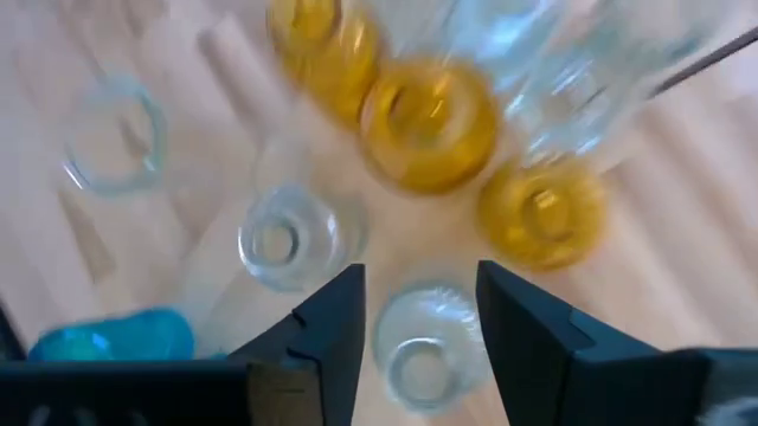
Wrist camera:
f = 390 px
Suppose each object is pasted where the other one was. Is the blue vase at (x=148, y=336) now to the right or left of the yellow vase at (x=540, y=212)?
[A] left
[B] right

B

If you stuck a marker halfway between the blue vase at (x=148, y=336) and the yellow vase at (x=540, y=212), which side of the marker would the blue vase at (x=148, y=336) be on, left or right?
[A] right
[B] left

B

If you crop this photo from the bottom edge upward, is the blue vase at (x=148, y=336) the last of the two to be cut away, compared with the yellow vase at (x=540, y=212)?
[A] no
[B] yes

A

